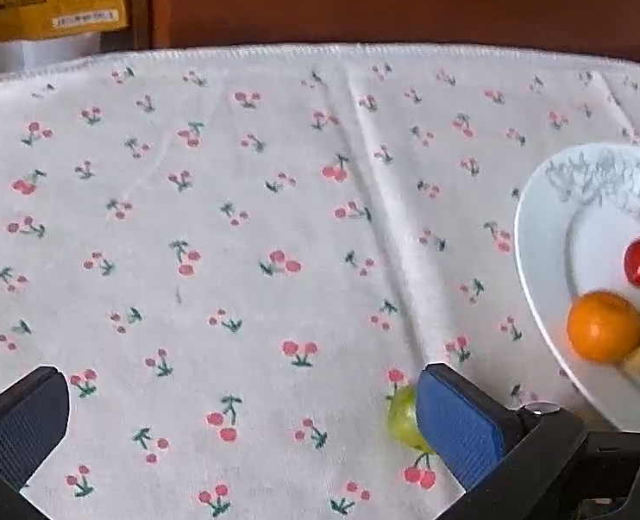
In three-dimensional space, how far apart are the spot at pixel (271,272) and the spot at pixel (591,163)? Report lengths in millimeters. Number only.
194
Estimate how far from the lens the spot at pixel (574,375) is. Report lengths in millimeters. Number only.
249
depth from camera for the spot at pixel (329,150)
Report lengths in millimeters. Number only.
329
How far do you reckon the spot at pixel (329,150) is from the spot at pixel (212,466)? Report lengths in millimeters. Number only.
174
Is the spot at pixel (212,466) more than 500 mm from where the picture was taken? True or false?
false
